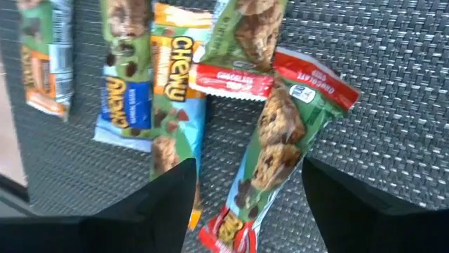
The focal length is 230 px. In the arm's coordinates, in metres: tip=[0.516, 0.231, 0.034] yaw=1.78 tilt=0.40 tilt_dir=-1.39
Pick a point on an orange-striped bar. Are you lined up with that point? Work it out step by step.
Orange-striped bar: at (45, 63)
Where the gripper would land: (254, 158)
Gap right in the image ~ -0.141 m
Gap up in the image ~ 0.044 m
Image right, in the arm's axes = (cos(yaw), sin(yaw)) = (cos(1.78), sin(1.78)) = (-0.208, 0.978)
Image up, in the arm's axes = (-sin(yaw), cos(yaw)) = (-0.978, -0.208)
Move = gap right * image right + gap up * image up = -0.141 * (-0.208, 0.978) + 0.044 * (-0.978, -0.208) = (-0.014, -0.147) m
Target = tip + move = (0.516, 0.231) + (-0.014, -0.147) = (0.502, 0.084) m
Distance to move = sqrt((-0.014)**2 + (-0.147)**2) = 0.148 m
Lined up (within 0.02 m)? 0.148 >= 0.02, so no
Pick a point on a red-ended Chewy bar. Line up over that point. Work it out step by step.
Red-ended Chewy bar: at (281, 147)
Where the gripper would land: (254, 158)
Gap right in the image ~ 0.013 m
Gap up in the image ~ 0.009 m
Image right, in the arm's axes = (cos(yaw), sin(yaw)) = (cos(1.78), sin(1.78)) = (-0.208, 0.978)
Image up, in the arm's axes = (-sin(yaw), cos(yaw)) = (-0.978, -0.208)
Move = gap right * image right + gap up * image up = 0.013 * (-0.208, 0.978) + 0.009 * (-0.978, -0.208) = (-0.012, 0.011) m
Target = tip + move = (0.516, 0.231) + (-0.012, 0.011) = (0.504, 0.242) m
Distance to move = sqrt((-0.012)**2 + 0.011**2) = 0.016 m
Lined up before the move (within 0.02 m)? 0.016 < 0.02, so yes
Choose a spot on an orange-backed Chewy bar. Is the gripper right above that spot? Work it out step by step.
Orange-backed Chewy bar: at (172, 91)
Where the gripper would land: (254, 158)
Gap right in the image ~ -0.044 m
Gap up in the image ~ 0.032 m
Image right, in the arm's axes = (cos(yaw), sin(yaw)) = (cos(1.78), sin(1.78)) = (-0.208, 0.978)
Image up, in the arm's axes = (-sin(yaw), cos(yaw)) = (-0.978, -0.208)
Move = gap right * image right + gap up * image up = -0.044 * (-0.208, 0.978) + 0.032 * (-0.978, -0.208) = (-0.022, -0.050) m
Target = tip + move = (0.516, 0.231) + (-0.022, -0.050) = (0.494, 0.181) m
Distance to move = sqrt((-0.022)**2 + (-0.050)**2) = 0.055 m
Lined up (within 0.02 m)? 0.055 >= 0.02, so no
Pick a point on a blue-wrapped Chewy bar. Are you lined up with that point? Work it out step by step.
Blue-wrapped Chewy bar: at (123, 105)
Where the gripper would land: (254, 158)
Gap right in the image ~ -0.079 m
Gap up in the image ~ 0.022 m
Image right, in the arm's axes = (cos(yaw), sin(yaw)) = (cos(1.78), sin(1.78)) = (-0.208, 0.978)
Image up, in the arm's axes = (-sin(yaw), cos(yaw)) = (-0.978, -0.208)
Move = gap right * image right + gap up * image up = -0.079 * (-0.208, 0.978) + 0.022 * (-0.978, -0.208) = (-0.005, -0.082) m
Target = tip + move = (0.516, 0.231) + (-0.005, -0.082) = (0.511, 0.149) m
Distance to move = sqrt((-0.005)**2 + (-0.082)**2) = 0.082 m
Lined up (within 0.02 m)? 0.082 >= 0.02, so no
